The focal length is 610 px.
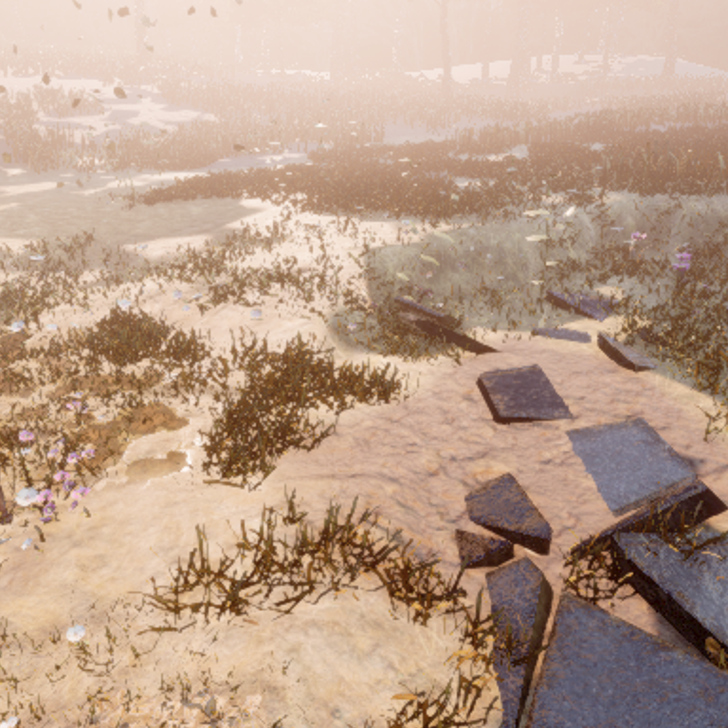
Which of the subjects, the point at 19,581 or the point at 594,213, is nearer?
the point at 19,581

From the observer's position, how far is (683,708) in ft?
12.7

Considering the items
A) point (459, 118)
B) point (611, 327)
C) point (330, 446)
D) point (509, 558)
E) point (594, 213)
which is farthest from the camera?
point (459, 118)

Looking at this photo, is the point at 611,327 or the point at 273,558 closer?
the point at 273,558

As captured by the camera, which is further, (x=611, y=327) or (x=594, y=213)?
(x=594, y=213)

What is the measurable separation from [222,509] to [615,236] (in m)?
13.5

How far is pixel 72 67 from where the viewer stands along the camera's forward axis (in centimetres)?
4966

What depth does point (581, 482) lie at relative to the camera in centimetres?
681

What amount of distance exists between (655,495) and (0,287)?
492 inches

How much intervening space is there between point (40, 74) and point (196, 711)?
56099 millimetres

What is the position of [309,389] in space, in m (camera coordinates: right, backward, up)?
(-0.75, -8.51, -0.36)

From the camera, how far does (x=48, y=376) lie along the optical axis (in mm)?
9430

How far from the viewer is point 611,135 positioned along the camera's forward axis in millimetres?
30335

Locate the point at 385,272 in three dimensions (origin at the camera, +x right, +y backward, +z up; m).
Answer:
(0.44, -11.94, 1.80)

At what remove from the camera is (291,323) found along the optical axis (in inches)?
432

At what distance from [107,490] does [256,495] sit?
168 cm

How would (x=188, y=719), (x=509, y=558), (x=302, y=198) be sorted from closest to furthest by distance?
(x=188, y=719), (x=509, y=558), (x=302, y=198)

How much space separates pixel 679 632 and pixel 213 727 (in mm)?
3607

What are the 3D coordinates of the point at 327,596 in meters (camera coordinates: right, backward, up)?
(-0.31, -5.09, -1.96)

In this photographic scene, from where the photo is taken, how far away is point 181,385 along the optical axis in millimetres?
8735

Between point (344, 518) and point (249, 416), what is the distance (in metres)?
2.11

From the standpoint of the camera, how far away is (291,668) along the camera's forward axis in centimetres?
449

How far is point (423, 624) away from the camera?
4.89m
